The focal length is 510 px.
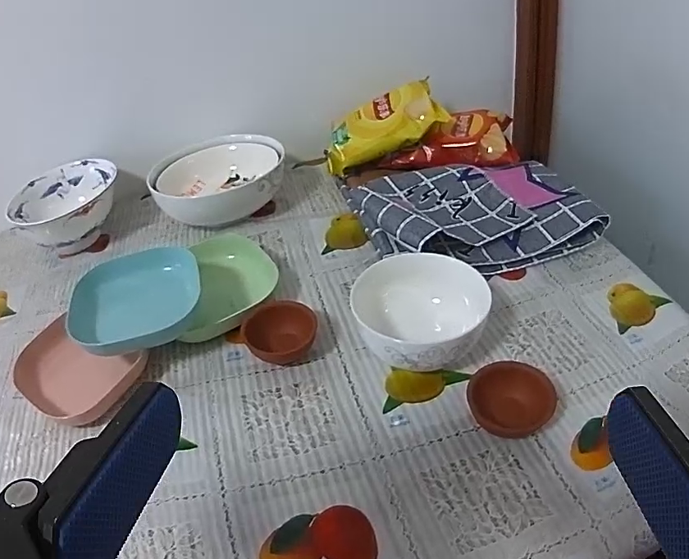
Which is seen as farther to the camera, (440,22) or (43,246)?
(440,22)

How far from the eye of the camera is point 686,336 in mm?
420

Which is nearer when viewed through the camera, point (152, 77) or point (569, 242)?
point (569, 242)

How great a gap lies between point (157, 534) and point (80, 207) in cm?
42.3

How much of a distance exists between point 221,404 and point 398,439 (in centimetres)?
15.9

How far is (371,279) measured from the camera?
0.468 metres

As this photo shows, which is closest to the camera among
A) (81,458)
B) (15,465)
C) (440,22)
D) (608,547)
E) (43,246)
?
(81,458)

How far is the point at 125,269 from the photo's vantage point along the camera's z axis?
519mm

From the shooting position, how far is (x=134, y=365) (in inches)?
17.18

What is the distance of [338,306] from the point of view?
519mm

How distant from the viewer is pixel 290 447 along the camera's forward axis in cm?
39.0

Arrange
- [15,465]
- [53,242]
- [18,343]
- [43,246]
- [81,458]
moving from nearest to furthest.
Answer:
[81,458], [15,465], [18,343], [53,242], [43,246]

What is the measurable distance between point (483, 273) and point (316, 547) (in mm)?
331

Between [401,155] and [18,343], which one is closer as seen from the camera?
[18,343]

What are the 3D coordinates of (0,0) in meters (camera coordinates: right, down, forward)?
(-0.518, -0.387, 0.526)

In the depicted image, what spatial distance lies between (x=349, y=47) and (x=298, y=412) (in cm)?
55.9

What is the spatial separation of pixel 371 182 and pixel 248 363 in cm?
28.4

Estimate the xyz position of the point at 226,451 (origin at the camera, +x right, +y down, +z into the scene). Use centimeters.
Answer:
(-9.8, 14.1, 39.2)

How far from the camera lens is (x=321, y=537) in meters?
0.328

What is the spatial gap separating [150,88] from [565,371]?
0.665 meters

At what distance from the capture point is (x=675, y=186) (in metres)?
0.560

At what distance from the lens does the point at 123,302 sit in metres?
0.497

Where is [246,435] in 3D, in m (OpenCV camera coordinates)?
(-0.083, 0.131, 0.405)
